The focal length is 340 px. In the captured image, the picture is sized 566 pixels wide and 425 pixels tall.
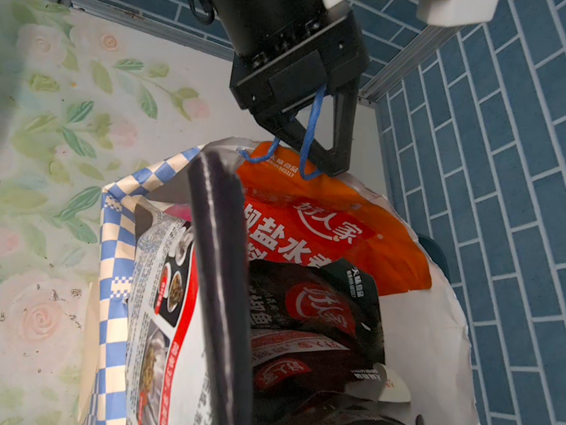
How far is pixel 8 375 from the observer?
315 millimetres

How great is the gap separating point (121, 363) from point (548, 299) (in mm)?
588

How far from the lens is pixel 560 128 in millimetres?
560

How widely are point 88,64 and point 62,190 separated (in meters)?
0.197

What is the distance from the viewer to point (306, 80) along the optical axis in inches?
7.63

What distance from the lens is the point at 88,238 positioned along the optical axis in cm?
40.5

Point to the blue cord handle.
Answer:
(311, 126)

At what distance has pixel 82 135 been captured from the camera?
1.456ft

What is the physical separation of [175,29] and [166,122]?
18.6cm

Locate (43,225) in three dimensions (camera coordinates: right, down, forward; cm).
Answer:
(-30.2, 1.5, 37.9)

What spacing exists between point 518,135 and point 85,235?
658 mm

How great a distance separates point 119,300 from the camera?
20.1 centimetres

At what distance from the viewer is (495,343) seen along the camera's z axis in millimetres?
586

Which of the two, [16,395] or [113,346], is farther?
[16,395]

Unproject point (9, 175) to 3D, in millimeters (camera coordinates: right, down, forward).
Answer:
(-345, -44, 375)

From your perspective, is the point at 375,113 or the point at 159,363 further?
the point at 375,113

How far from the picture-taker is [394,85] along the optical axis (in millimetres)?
799

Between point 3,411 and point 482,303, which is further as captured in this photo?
point 482,303
